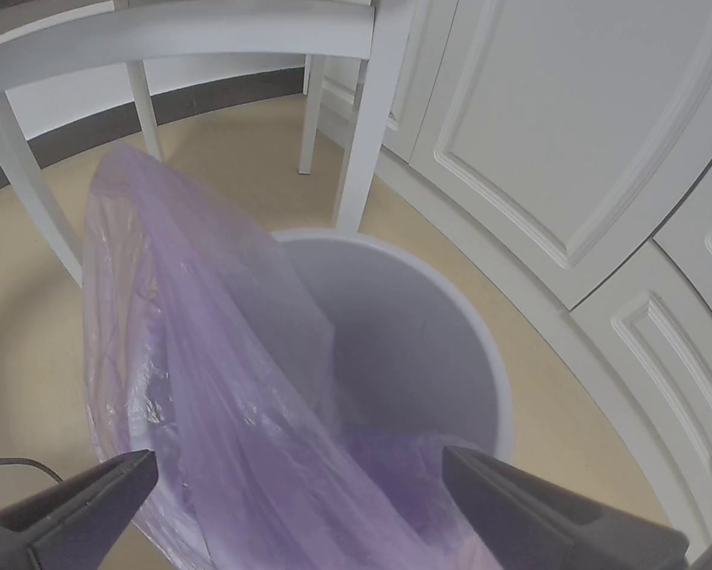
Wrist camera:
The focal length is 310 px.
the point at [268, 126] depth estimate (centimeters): 79.8
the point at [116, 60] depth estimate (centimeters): 14.7
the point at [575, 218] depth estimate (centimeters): 41.6
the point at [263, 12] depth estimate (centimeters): 16.0
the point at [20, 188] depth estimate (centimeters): 18.4
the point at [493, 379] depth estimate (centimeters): 19.5
